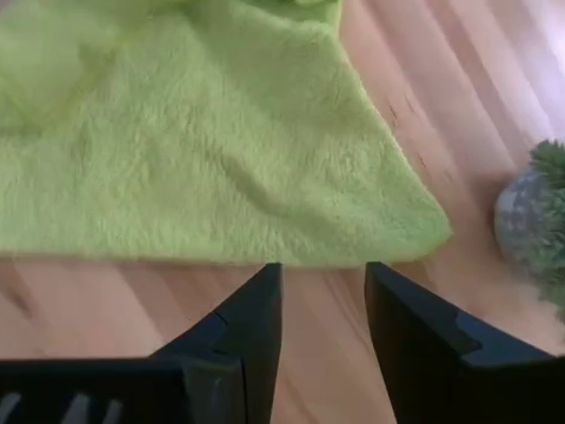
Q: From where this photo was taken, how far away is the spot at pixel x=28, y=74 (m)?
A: 0.218 m from the camera.
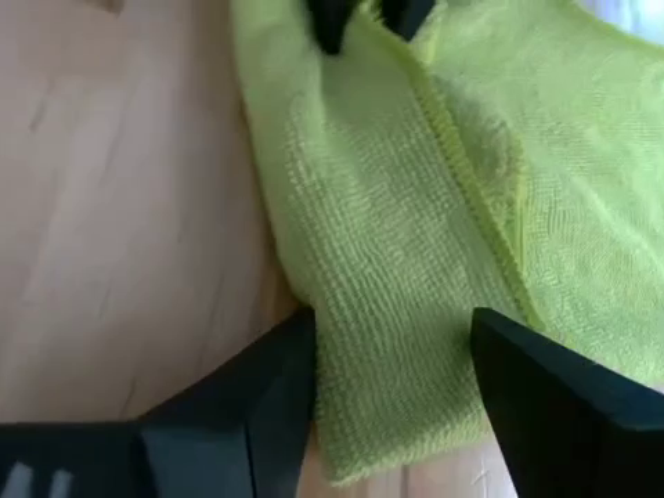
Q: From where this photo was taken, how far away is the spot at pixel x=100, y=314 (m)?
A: 0.085 m from the camera.
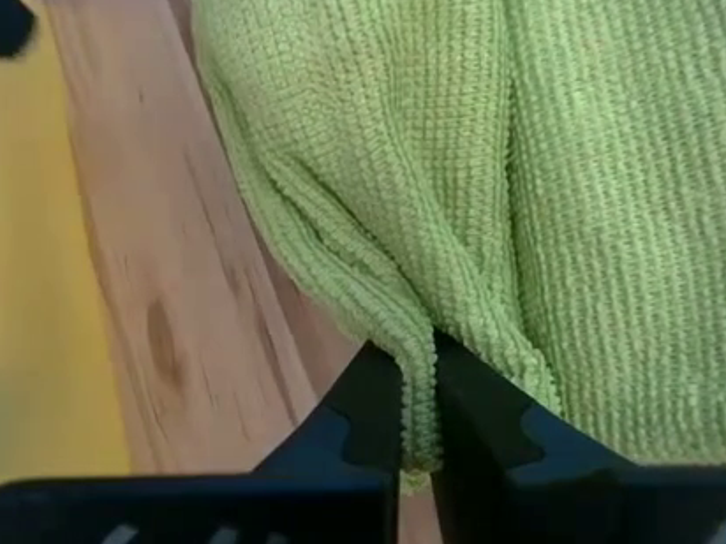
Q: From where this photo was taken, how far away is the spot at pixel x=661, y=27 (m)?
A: 0.094 m from the camera.
